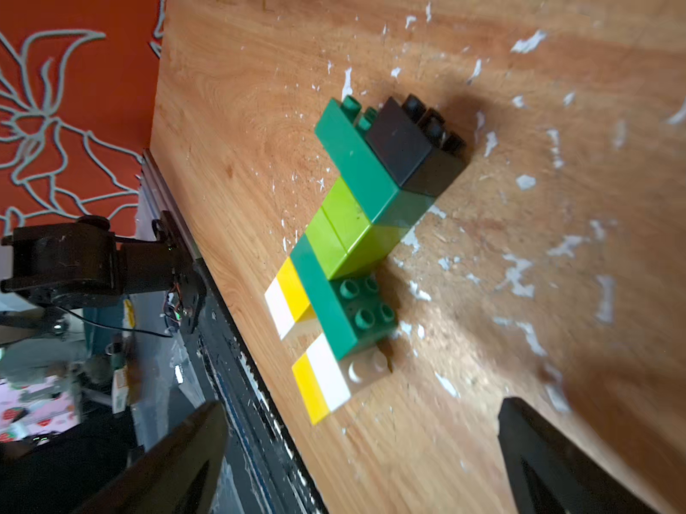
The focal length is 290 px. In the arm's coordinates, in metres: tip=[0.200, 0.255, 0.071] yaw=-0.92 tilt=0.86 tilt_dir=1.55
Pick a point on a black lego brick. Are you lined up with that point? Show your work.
Black lego brick: at (417, 150)
Going straight down, the gripper lands at: (443, 368)
Offset right in the image ≈ 0.006 m (as if seen from straight overhead; perspective puts the point's pixel left of the landing spot)
Offset up in the image ≈ 0.087 m
Image right, in the arm's axes = (cos(yaw), sin(yaw)) = (cos(-0.92), sin(-0.92)) = (0.606, -0.796)
Image up, in the arm's axes = (-sin(yaw), cos(yaw)) = (0.796, 0.606)
Move = offset right * image right + offset up * image up = 0.006 * (0.606, -0.796) + 0.087 * (0.796, 0.606) = (0.073, 0.048) m
Target = tip + move = (0.200, 0.255) + (0.073, 0.048) = (0.273, 0.303) m
Distance to move = sqrt(0.073^2 + 0.048^2) = 0.087 m
Lined up (within 0.02 m)? 0.087 >= 0.02, so no
